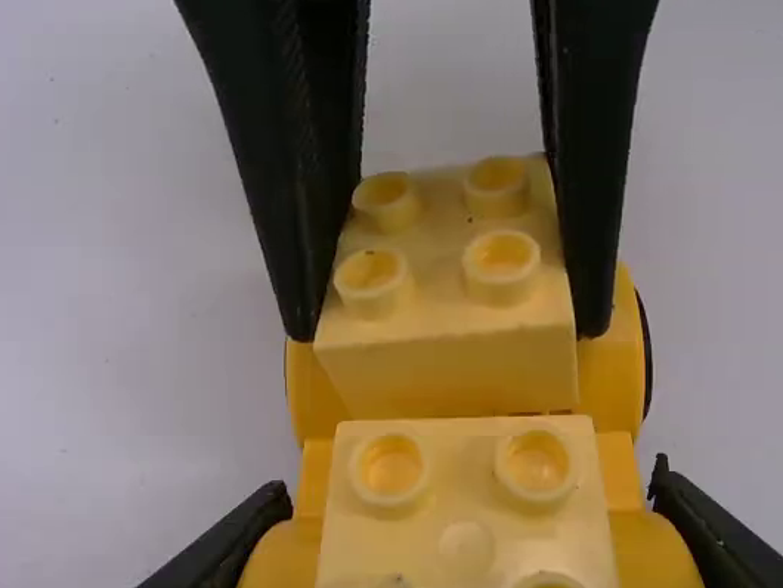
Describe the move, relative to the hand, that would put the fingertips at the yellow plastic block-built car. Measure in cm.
Left 0.0 cm / up 3.4 cm / back 0.9 cm
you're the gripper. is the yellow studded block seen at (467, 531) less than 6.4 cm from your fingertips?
Yes
